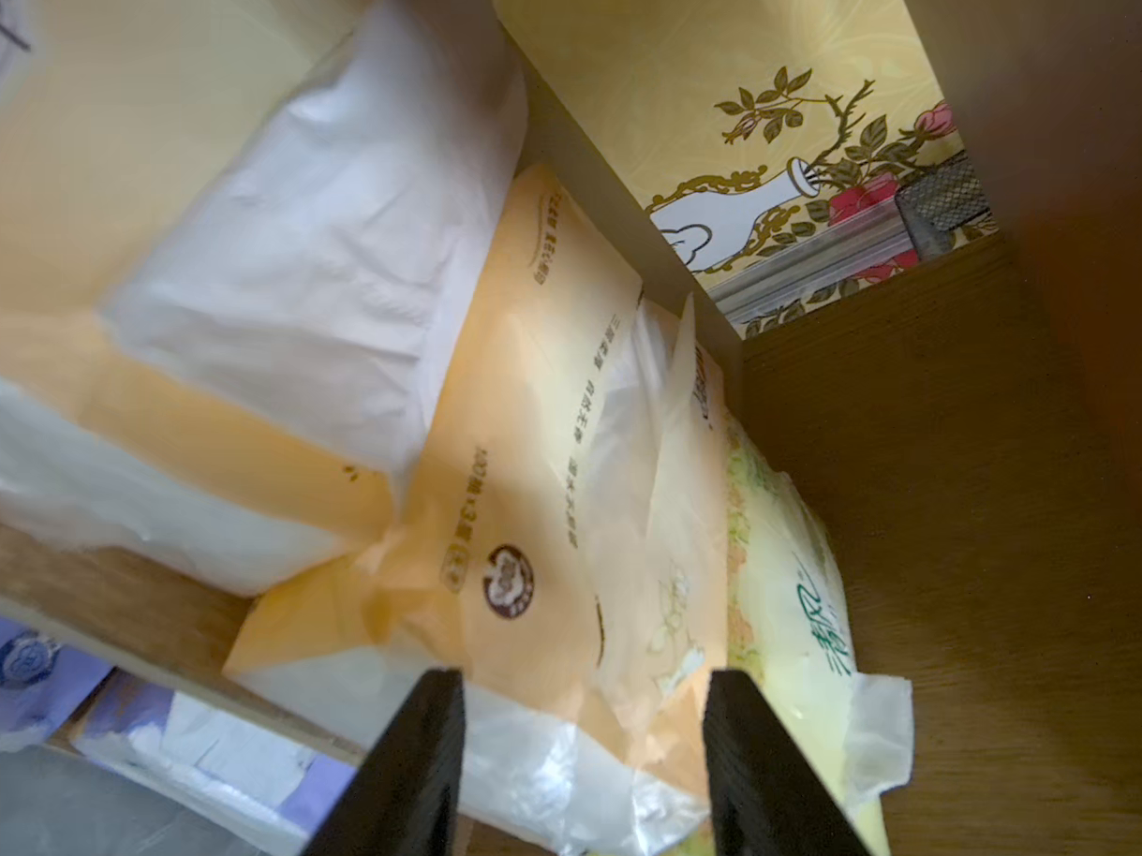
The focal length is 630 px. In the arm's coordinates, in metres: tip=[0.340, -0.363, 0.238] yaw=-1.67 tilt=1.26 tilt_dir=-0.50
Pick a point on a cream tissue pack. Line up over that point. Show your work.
Cream tissue pack: at (526, 438)
Spot straight below the gripper: (516, 712)
Error right in the image ≈ -0.004 m
Error up in the image ≈ 0.044 m
Image right, in the arm's axes = (cos(yaw), sin(yaw)) = (cos(-1.67), sin(-1.67)) = (-0.099, -0.995)
Image up, in the arm's axes = (-sin(yaw), cos(yaw)) = (0.995, -0.099)
Move = error right × image right + error up × image up = -0.004 × (-0.099, -0.995) + 0.044 × (0.995, -0.099) = (0.044, 0.000) m
Target = tip + move = (0.340, -0.363) + (0.044, 0.000) = (0.384, -0.363) m
Length of the move = √(0.044² + 0.000²) = 0.044 m
Already lined up (within 0.02 m)? 0.044 ≥ 0.02, so no
